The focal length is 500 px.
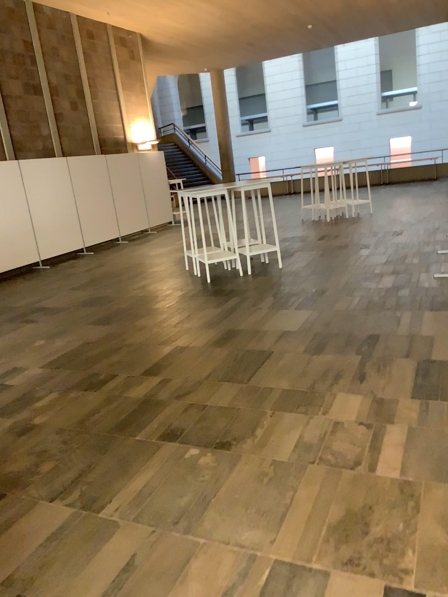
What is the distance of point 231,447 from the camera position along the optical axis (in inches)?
104

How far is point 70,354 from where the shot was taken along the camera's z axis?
169 inches

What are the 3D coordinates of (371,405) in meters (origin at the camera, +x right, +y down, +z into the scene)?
(0.86, 0.66, 2.88)

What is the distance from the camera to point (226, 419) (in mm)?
2934

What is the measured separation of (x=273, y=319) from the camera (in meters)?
4.61

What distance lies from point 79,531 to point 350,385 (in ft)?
5.97

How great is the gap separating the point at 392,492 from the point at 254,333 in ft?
7.37

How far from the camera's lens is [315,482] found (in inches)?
90.0

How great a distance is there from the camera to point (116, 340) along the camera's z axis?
14.8 feet

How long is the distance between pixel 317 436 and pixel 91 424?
4.53 ft

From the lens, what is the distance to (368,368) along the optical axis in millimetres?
3375

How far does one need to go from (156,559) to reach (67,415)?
4.88 ft

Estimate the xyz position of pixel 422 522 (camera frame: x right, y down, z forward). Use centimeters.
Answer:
(79, 92, 197)

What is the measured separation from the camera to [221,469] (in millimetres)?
2473

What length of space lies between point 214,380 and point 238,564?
1.66 m

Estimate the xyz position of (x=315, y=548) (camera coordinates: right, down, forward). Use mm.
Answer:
(354, 987, 1910)

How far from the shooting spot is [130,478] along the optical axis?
248cm

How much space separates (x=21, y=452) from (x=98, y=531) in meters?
0.94
